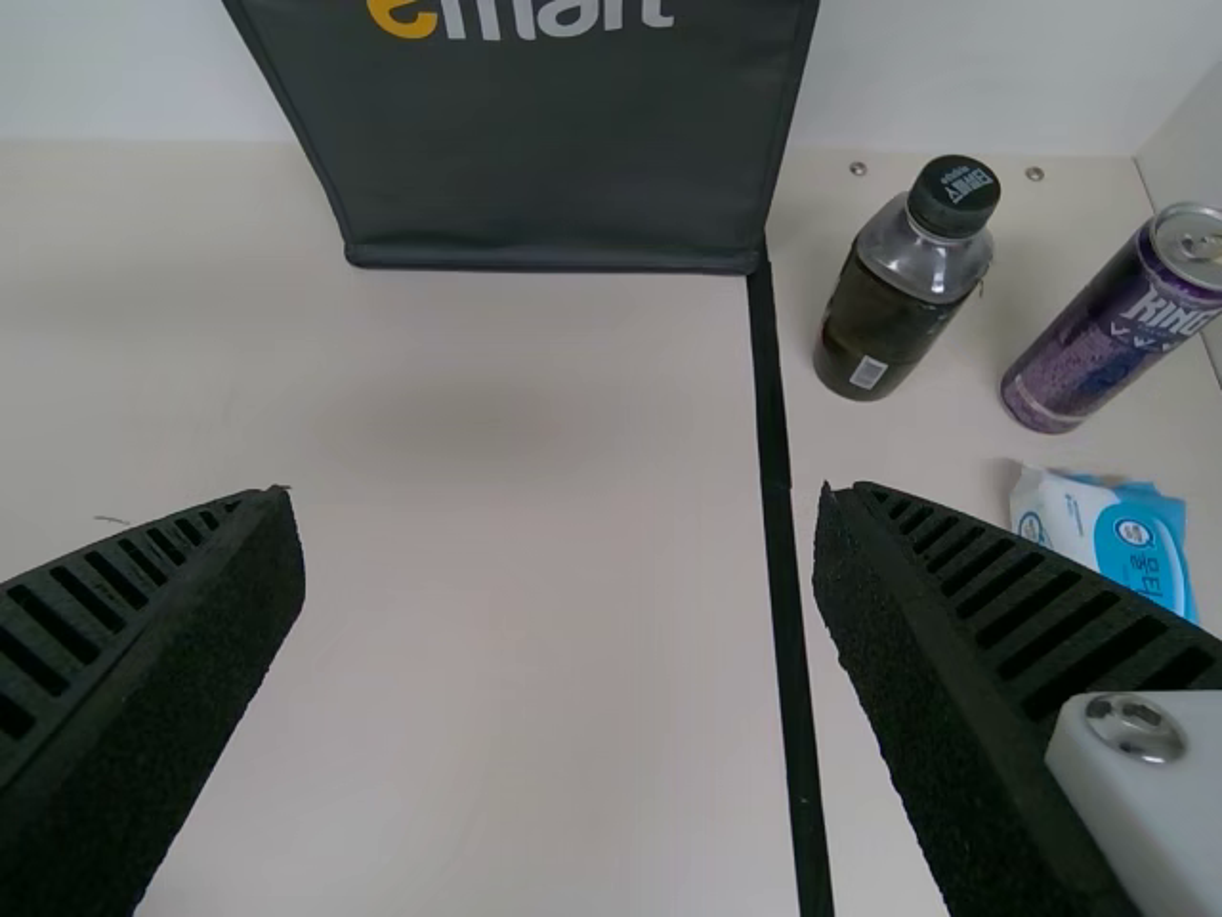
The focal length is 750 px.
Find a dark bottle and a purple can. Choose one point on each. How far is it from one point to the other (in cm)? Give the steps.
Dark bottle: at (919, 258), depth ≈ 38.9 cm
Purple can: at (1156, 295), depth ≈ 37.2 cm
Gap in the image plane ≈ 11.5 cm
Depth gap = 38.9 − 37.2 = 1.7 cm
Straight-line distance = √(gap in the image plane² + depth gap²) = √(11.5² + 1.7²) = 11.6 cm
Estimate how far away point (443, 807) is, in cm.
39.6
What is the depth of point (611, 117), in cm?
43.4
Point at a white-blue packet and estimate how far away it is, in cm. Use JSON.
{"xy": [1121, 530], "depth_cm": 40.5}
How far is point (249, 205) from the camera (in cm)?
57.3
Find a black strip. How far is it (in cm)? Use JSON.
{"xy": [766, 352], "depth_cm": 51.8}
